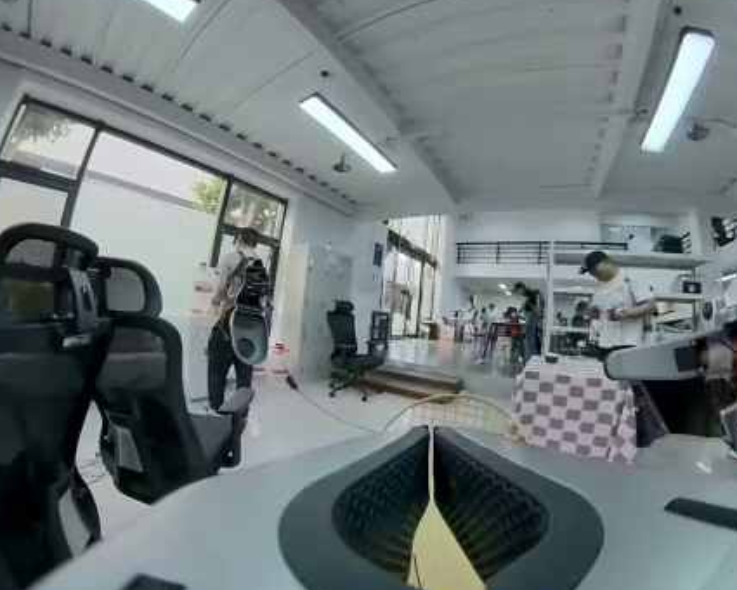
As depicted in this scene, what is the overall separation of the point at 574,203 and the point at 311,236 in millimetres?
4036

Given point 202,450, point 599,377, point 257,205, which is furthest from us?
point 257,205

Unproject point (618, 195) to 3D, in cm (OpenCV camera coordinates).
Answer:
(337.3, -147.5, 249.7)

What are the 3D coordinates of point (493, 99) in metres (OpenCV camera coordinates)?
(1.023, -1.782, 1.865)

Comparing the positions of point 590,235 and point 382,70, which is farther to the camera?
point 590,235

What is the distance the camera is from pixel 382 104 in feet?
6.813

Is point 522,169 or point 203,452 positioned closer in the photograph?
point 203,452

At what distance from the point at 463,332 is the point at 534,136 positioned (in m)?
3.921

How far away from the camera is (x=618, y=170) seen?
218.8 cm

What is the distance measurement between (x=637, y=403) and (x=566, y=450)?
514 millimetres

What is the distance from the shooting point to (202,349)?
2.604m

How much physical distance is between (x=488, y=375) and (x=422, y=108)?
3529mm

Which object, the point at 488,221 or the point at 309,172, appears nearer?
the point at 309,172

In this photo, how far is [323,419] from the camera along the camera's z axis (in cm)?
248.8

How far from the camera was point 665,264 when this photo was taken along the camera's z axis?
6.119 feet

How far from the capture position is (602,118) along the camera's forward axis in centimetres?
157.9

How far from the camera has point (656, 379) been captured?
119 millimetres

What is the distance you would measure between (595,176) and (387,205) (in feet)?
10.818

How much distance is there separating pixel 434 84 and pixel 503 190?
2200 millimetres

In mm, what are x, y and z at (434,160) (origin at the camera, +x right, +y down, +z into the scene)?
(766, -1702, 3023)

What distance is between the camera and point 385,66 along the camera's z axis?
1767 millimetres

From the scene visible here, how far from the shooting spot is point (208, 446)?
92.3cm

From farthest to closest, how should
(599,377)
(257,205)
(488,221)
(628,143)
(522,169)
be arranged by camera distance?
(488,221)
(257,205)
(522,169)
(628,143)
(599,377)
